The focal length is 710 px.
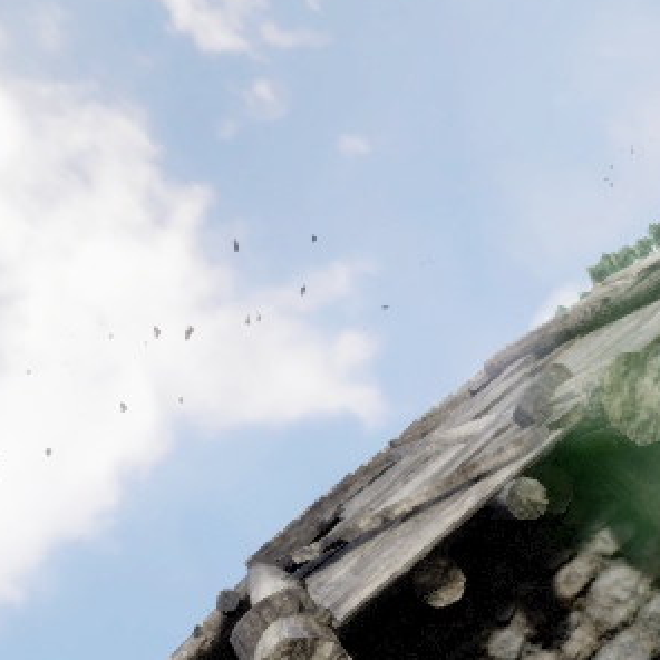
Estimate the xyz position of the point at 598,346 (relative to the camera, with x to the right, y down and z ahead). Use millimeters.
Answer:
(2531, 175, 6427)

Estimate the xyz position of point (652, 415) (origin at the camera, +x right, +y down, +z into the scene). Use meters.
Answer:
(1.93, 0.52, 4.04)

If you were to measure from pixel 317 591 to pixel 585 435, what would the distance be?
2247mm

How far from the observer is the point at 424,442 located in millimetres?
8449

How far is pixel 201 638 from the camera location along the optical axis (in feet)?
30.7

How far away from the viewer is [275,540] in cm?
978

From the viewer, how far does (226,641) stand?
9.46 meters

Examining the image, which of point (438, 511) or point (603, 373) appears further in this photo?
point (438, 511)

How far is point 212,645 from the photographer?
937 centimetres

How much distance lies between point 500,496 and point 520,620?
32.3 inches

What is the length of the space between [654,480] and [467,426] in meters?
2.77

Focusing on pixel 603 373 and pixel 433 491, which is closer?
pixel 603 373

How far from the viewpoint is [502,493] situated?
406cm

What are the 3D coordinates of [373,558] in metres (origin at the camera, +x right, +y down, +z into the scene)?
(0.32, 1.58, 4.77)

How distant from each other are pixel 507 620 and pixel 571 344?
434 centimetres

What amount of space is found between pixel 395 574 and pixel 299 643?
0.69 meters

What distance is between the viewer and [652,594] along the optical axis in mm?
4086

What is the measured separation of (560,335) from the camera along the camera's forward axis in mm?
8287

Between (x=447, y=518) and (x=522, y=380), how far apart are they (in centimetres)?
431

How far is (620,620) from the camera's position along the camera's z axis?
159 inches
